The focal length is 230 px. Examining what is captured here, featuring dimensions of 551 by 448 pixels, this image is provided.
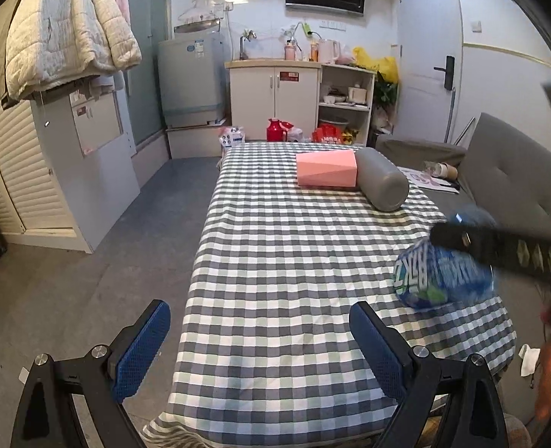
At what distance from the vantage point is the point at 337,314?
0.20 metres

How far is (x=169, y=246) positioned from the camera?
3.327 feet

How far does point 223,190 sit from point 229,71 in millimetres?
1847

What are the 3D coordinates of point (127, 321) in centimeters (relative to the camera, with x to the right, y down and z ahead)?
(-54.1, 35.2, 67.8)

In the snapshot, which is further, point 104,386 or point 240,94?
point 240,94

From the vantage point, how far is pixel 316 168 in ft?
1.18

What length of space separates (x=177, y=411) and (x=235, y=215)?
0.25 metres

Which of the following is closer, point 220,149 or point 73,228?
point 73,228

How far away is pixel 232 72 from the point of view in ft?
5.12

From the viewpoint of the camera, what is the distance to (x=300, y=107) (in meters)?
1.74

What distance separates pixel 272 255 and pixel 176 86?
6.128 ft

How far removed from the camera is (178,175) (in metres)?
1.61

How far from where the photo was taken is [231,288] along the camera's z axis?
0.725ft

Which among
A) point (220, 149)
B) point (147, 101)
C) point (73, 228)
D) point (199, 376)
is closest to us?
point (199, 376)

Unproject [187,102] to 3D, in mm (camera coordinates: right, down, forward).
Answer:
(-693, -994, 1611)

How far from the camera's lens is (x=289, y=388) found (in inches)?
5.69

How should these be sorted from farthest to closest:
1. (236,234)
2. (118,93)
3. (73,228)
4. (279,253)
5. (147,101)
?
(147,101) > (118,93) > (73,228) > (236,234) > (279,253)

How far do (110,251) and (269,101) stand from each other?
1571mm

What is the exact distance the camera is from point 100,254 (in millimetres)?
928

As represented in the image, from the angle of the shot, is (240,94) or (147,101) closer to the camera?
(147,101)

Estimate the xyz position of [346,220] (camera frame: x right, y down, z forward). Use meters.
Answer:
(0.099, -0.006, 0.316)

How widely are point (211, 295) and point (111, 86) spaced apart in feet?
4.31

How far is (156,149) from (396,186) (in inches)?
72.80
